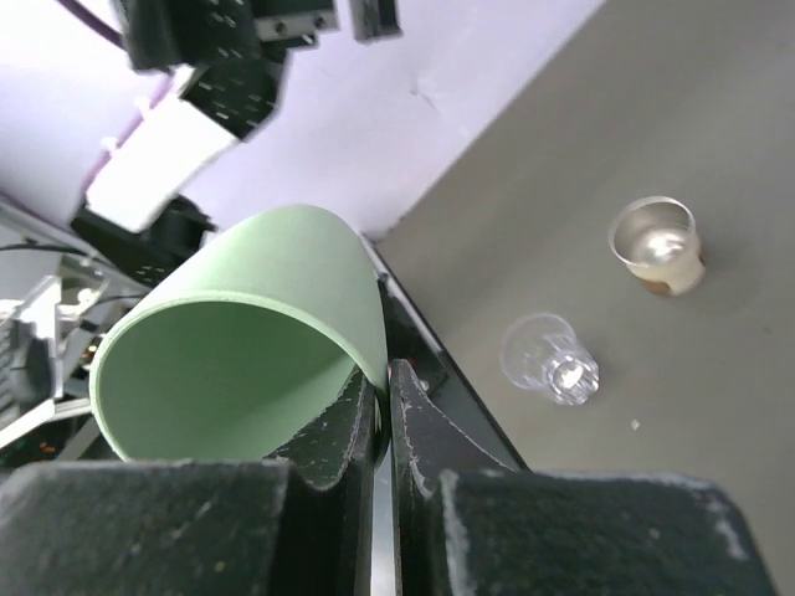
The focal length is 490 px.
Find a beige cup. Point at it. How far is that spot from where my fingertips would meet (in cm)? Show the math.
Where the fingertips would meet: at (385, 368), depth ≈ 14.9 cm
Beige cup: at (655, 241), depth ≈ 53.3 cm
Ahead = object depth - fingertip depth = 53.3 - 14.9 = 38.4 cm
Right of the fingertips ≈ 28.8 cm
Down from the fingertips ≈ -8.7 cm
Distance = √(ahead² + right² + down²) = √(38.4² + 28.8² + (-8.7)²) = 48.8 cm
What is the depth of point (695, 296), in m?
0.508
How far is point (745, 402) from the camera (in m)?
0.439
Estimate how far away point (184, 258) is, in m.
0.518
